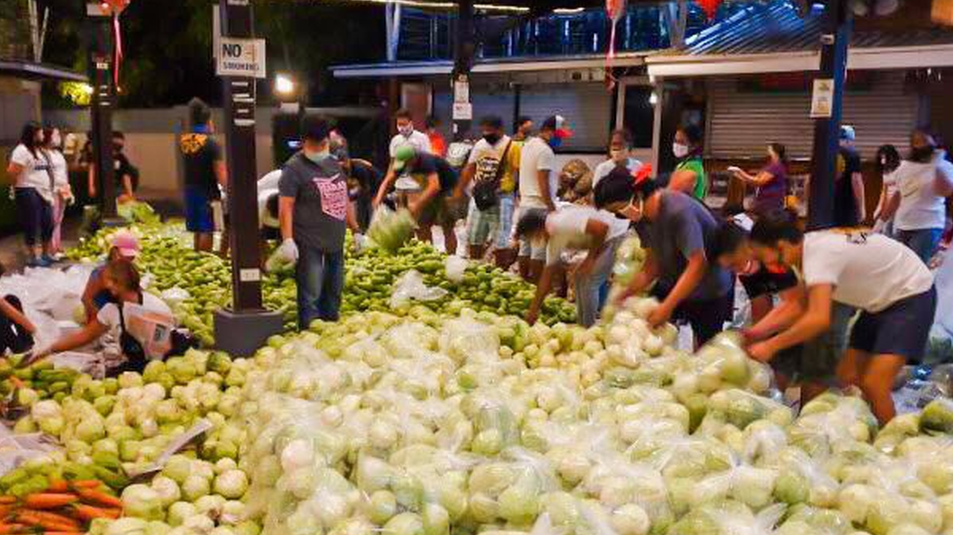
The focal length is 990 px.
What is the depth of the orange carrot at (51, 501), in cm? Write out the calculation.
Opposite edges: (25, 500), (79, 500)
Physical span ≈ 24.2 cm
Span in pixels = 79 − 25 = 54 px
Depth = focal length × physical span / span in pixels = 990 × 24.2 / 54 = 443.7 cm
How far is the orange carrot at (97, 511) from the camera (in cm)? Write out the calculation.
Opposite edges: (73, 508), (121, 514)
Physical span ≈ 21.3 cm
Span in pixels = √((121 − 73)² + (514 − 508)²) = 48 px
Depth = focal length × physical span / span in pixels = 990 × 21.3 / 48 = 439.3 cm
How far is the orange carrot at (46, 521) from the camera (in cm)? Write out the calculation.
Opposite edges: (18, 517), (81, 524)
Physical span ≈ 27.9 cm
Span in pixels = √((81 − 18)² + (524 − 517)²) = 63 px
Depth = focal length × physical span / span in pixels = 990 × 27.9 / 63 = 438.4 cm
